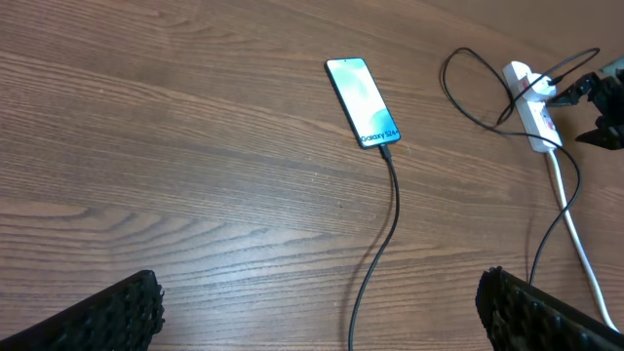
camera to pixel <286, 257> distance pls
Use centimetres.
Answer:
36.6
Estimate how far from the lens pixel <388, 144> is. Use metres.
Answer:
0.487
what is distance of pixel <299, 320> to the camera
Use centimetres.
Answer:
34.6
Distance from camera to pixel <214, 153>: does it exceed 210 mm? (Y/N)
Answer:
Y.
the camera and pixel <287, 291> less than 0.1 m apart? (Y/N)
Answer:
N.
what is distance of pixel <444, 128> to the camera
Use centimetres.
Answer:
54.7
